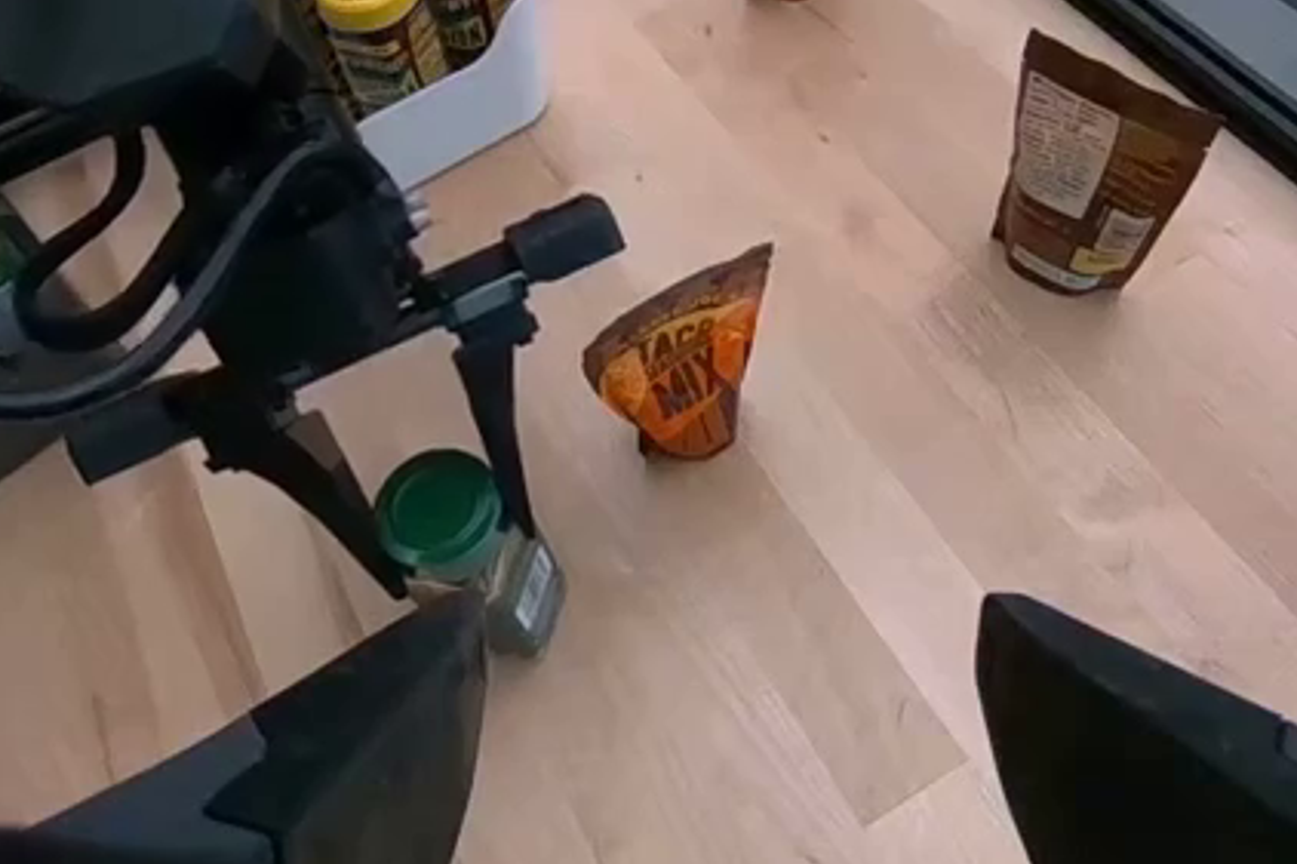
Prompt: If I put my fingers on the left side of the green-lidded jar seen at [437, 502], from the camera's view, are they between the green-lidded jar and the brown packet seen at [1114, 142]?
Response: No.

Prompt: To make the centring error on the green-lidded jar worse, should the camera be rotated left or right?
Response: Right.

